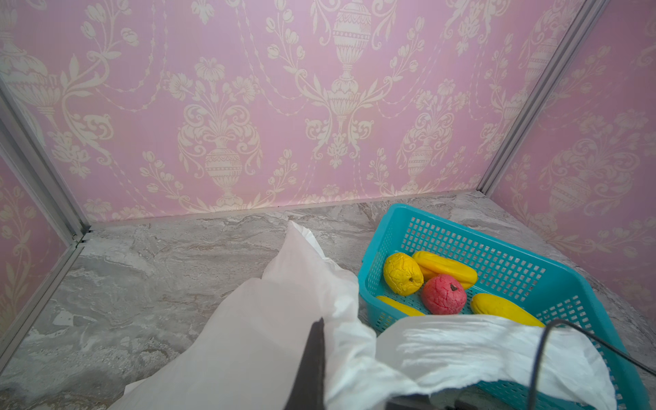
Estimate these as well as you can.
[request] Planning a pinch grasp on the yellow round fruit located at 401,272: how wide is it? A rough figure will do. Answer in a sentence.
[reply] I'd estimate 71 millimeters.
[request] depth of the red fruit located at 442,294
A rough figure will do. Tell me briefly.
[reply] 425 millimeters, roughly.
